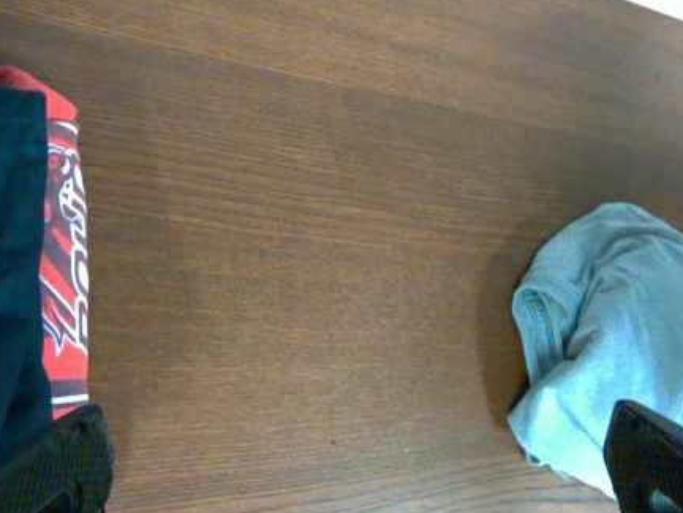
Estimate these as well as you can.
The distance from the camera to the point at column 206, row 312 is 27.6 cm.
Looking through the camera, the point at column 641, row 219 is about 36.6 cm away.
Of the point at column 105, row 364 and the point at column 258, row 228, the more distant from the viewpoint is the point at column 258, row 228.
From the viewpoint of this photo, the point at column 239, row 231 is 29.1 cm away.
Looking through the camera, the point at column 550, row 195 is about 37.6 cm away.
